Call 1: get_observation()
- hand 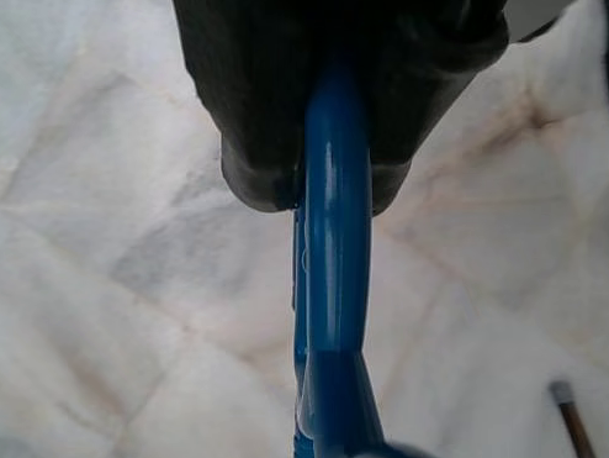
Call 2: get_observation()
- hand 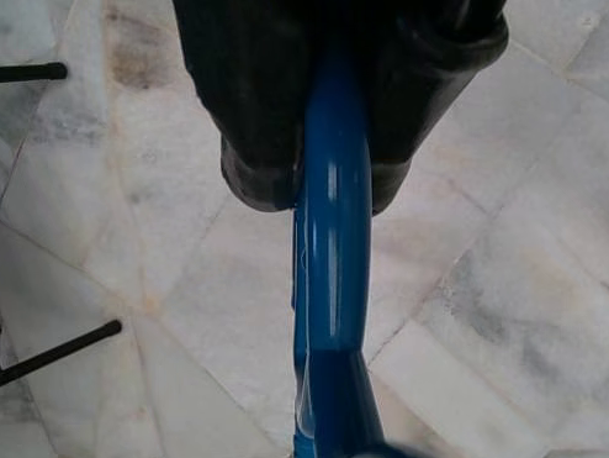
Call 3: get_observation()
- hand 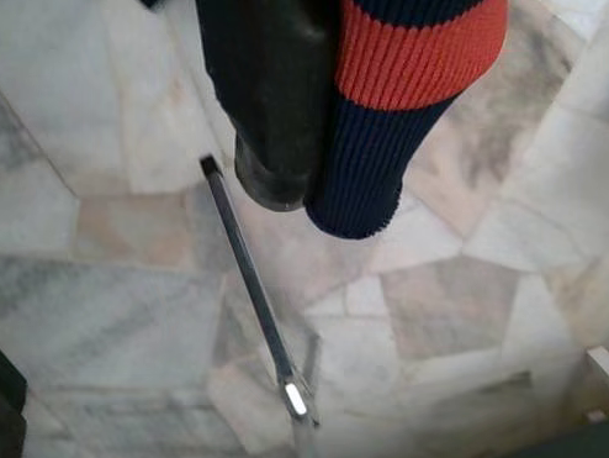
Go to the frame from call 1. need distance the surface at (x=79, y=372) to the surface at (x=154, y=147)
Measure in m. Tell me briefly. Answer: ~0.323 metres
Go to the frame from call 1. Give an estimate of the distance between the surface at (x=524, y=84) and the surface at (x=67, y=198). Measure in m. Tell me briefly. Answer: It's about 0.593 metres.
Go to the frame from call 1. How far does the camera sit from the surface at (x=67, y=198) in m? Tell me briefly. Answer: 0.643 metres, roughly.
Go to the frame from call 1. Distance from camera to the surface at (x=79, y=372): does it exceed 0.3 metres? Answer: Yes
